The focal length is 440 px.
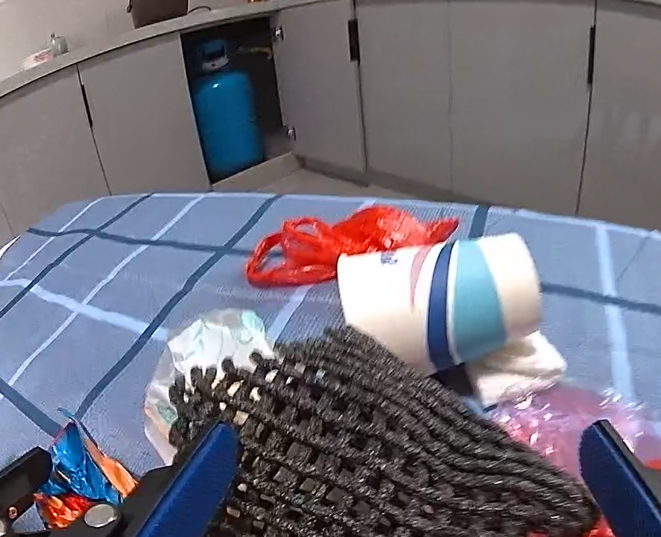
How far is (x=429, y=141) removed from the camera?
1350mm

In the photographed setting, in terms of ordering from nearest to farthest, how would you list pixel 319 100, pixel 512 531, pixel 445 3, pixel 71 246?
1. pixel 512 531
2. pixel 71 246
3. pixel 445 3
4. pixel 319 100

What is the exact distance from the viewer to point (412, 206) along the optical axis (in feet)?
1.286

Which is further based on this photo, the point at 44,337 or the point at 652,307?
the point at 44,337

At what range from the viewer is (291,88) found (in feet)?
5.742

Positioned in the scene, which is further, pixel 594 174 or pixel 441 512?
pixel 594 174

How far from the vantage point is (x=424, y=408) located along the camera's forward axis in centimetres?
12.8

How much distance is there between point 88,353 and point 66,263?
0.607 ft

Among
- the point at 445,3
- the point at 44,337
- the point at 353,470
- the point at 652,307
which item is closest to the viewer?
the point at 353,470

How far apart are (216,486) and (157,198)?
0.500m

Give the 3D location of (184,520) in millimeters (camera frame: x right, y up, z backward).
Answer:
(-32, -50, -77)

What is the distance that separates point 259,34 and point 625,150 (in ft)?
5.072

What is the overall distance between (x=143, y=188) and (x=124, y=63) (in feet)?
1.530

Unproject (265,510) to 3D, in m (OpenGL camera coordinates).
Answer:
(-0.020, -0.065, -0.107)

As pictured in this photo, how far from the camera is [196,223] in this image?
44.5 centimetres

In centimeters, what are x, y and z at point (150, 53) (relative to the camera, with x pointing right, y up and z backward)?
(-66.8, 76.2, -135.0)

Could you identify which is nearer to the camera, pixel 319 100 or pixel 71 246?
pixel 71 246

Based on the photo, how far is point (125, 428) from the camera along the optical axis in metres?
0.230

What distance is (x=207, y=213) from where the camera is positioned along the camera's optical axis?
45.9cm

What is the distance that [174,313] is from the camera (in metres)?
0.318

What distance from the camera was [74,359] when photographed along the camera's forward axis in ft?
0.957

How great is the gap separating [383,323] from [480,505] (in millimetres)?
96

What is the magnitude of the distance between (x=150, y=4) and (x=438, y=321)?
1.774m
